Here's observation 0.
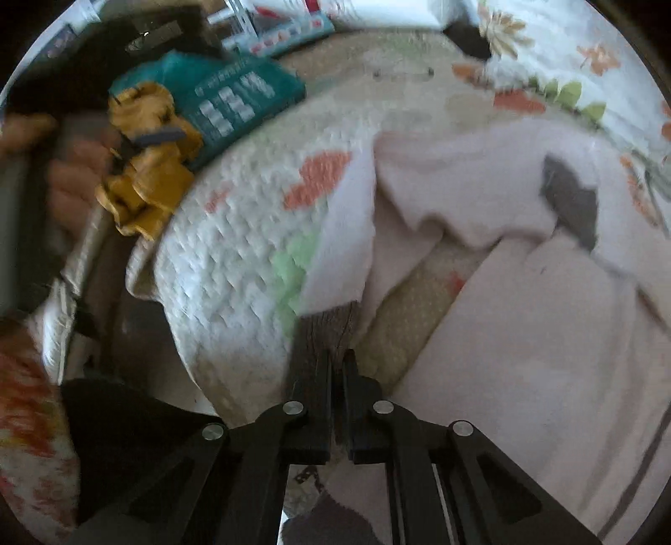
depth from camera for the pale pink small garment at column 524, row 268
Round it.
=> Approximately 13 cm.
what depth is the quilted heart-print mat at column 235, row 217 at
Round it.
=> Approximately 23 cm.
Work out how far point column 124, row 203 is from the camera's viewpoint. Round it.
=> Approximately 26 cm.
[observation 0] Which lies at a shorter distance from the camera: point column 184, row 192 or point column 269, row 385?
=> Point column 269, row 385.
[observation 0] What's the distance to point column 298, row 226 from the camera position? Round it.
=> Approximately 19 cm.
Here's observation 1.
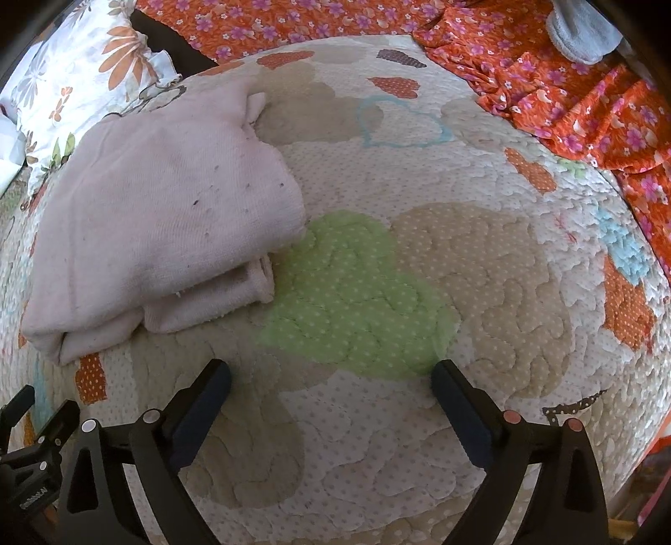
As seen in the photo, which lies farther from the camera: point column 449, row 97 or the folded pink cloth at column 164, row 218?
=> Point column 449, row 97.
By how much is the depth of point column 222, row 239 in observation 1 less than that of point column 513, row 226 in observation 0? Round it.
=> 6 cm.
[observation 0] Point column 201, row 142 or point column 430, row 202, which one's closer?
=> Point column 430, row 202.
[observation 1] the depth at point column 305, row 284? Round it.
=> Approximately 13 cm.
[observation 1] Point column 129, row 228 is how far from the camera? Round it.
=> Approximately 9 cm.
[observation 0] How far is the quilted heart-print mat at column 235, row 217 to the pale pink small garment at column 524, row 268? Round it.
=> Approximately 24 cm.
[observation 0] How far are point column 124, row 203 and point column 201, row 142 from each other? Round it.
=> Approximately 14 cm.
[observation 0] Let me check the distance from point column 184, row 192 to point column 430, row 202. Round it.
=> Approximately 31 cm.
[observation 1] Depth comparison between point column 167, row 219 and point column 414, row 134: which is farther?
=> Point column 414, row 134.
